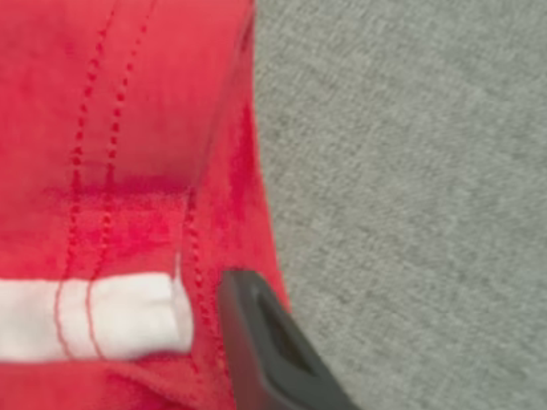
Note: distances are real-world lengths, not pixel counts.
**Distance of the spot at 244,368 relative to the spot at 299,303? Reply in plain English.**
Estimated: 3.1 cm.

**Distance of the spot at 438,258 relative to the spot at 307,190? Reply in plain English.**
Estimated: 2.5 cm.

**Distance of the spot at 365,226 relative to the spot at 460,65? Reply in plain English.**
Estimated: 4.4 cm.

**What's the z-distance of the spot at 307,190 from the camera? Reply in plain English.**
About 12.8 cm.

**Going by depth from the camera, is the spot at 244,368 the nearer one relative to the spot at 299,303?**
Yes

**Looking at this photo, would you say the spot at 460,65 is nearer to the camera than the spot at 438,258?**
No

